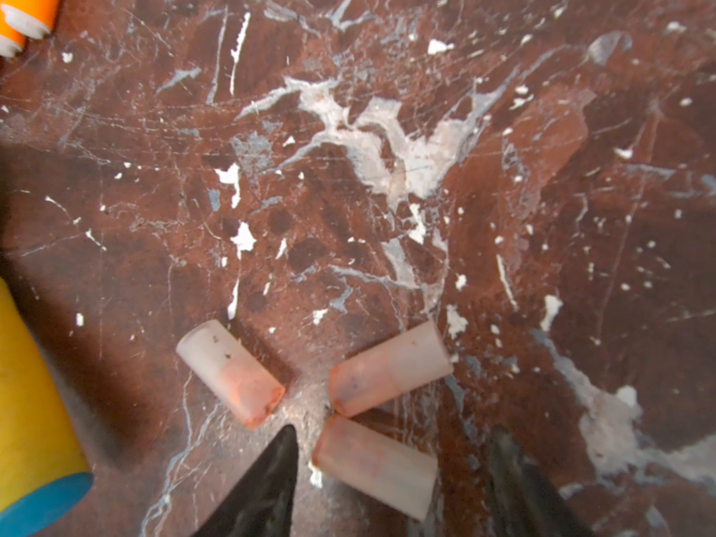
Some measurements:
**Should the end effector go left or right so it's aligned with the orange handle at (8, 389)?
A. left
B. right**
A

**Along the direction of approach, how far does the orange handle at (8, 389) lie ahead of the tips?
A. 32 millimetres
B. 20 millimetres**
B

